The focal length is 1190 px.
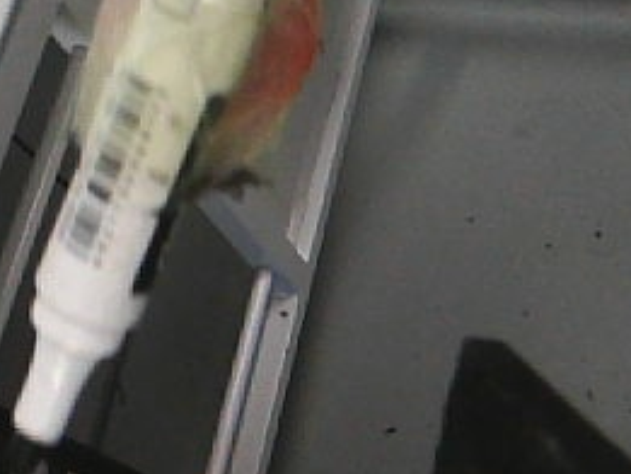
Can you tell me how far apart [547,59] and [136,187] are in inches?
44.09

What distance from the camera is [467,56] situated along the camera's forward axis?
1.243 metres

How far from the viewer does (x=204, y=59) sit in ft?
0.457

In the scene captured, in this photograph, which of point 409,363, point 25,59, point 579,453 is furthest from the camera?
point 409,363

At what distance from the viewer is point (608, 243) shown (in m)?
1.141

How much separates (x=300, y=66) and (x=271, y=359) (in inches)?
22.21

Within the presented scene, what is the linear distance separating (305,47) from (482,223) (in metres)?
1.031

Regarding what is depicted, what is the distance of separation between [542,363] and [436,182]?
20.2 cm

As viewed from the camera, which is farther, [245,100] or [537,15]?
[537,15]

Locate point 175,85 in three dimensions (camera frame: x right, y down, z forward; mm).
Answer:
(-17, -18, 140)

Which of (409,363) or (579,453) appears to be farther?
(409,363)

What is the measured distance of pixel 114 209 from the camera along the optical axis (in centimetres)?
14.6

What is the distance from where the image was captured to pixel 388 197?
120.8 centimetres

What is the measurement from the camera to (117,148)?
5.64 inches

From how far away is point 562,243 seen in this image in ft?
3.778

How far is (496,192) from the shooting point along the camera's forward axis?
1.183 metres

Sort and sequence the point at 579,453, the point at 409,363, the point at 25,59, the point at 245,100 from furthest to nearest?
the point at 409,363
the point at 25,59
the point at 245,100
the point at 579,453

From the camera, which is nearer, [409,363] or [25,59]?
[25,59]

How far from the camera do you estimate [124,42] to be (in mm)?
141

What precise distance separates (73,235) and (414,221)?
1.053m

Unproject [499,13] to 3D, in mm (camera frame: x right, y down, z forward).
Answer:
(192, -234, 1252)

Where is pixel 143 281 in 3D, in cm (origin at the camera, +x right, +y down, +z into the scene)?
(-2.2, 0.6, 15.1)

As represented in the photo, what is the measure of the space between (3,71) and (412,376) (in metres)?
0.837
